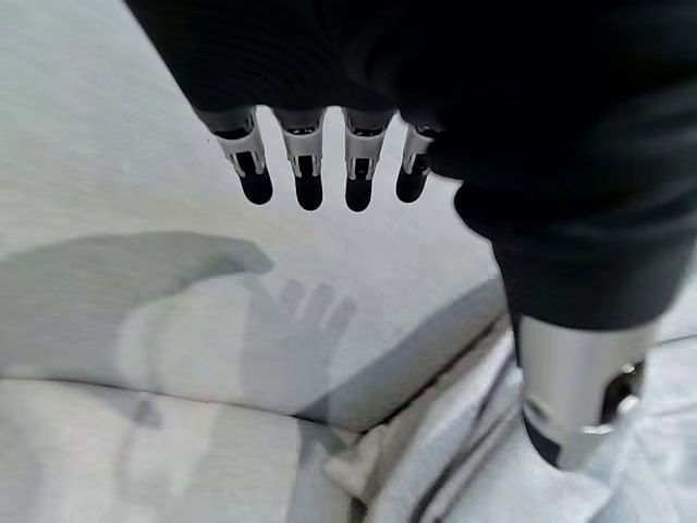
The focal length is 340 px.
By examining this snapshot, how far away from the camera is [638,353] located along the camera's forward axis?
0.230 ft

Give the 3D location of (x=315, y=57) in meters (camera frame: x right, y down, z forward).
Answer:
(-0.008, -0.043, 0.065)

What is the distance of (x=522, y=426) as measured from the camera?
0.19 meters

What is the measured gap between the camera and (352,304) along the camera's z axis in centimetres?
30.9

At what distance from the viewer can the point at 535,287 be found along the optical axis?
0.07m

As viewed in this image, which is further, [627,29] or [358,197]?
[358,197]

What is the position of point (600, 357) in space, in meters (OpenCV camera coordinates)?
(0.051, 0.016, 0.071)

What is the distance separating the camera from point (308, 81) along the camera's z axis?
2.82 inches

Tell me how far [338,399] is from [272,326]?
11.6cm

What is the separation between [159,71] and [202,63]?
16.0 centimetres

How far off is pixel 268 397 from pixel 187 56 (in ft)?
1.03

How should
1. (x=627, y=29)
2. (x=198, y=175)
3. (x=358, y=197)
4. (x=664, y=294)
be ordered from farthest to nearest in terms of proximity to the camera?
(x=198, y=175), (x=358, y=197), (x=664, y=294), (x=627, y=29)

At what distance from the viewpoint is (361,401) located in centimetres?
36.5

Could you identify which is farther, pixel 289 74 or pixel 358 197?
pixel 358 197

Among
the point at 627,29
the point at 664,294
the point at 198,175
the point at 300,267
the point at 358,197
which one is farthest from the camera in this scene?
the point at 300,267

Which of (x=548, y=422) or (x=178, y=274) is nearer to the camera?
(x=548, y=422)

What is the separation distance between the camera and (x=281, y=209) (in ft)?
0.82

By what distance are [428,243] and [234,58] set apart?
0.25m

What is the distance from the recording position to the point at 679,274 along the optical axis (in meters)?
0.06

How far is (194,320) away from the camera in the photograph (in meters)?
0.28

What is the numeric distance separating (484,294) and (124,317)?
31.0 cm

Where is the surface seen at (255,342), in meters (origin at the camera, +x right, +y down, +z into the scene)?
(-0.090, 0.055, 0.306)
